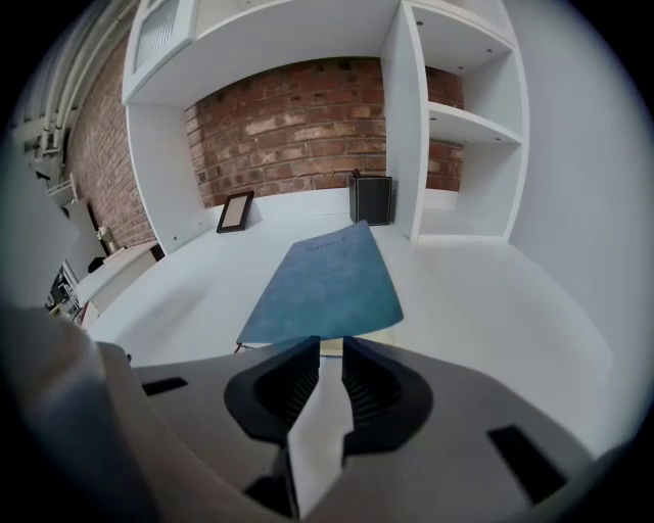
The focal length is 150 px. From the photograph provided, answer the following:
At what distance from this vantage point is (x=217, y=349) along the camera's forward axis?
13.0cm

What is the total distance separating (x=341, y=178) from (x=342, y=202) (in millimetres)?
105

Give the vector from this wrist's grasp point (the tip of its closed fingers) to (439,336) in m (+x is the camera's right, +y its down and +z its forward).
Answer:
(0.116, 0.020, 0.019)

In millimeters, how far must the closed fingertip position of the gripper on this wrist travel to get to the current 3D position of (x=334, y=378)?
46

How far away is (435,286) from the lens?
18.2 centimetres

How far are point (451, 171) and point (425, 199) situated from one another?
0.182m

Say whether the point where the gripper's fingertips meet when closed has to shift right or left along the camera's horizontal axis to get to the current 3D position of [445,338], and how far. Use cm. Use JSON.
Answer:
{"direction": "right", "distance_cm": 12.1}

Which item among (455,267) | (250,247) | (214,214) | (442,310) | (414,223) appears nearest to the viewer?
(442,310)

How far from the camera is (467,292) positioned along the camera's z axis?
6.42 inches

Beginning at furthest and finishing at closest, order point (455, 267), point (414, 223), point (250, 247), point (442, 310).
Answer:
point (250, 247)
point (414, 223)
point (455, 267)
point (442, 310)

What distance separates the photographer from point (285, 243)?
0.328 metres

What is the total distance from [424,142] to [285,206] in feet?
1.402

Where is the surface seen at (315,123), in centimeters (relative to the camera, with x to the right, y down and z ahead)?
(-4.7, -45.3, 39.6)

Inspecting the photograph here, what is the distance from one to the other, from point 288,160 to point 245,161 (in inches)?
6.73

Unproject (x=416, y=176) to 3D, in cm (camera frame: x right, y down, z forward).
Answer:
(15.3, -15.4, 23.0)

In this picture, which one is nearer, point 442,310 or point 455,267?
point 442,310

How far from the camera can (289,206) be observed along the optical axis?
48.9 centimetres

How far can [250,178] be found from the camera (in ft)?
1.661

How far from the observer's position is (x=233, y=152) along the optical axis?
45.0 centimetres

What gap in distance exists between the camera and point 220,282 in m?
0.228

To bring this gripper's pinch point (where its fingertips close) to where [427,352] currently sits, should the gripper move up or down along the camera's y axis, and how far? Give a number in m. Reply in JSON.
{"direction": "down", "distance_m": 0.029}

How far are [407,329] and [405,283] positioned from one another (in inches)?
2.80

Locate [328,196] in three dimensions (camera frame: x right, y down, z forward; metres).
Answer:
(-0.004, -0.210, 0.465)

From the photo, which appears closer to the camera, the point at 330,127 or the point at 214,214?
the point at 330,127

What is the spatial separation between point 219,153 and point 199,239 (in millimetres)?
347

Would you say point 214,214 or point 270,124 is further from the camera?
point 214,214

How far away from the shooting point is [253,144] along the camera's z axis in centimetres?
43.7
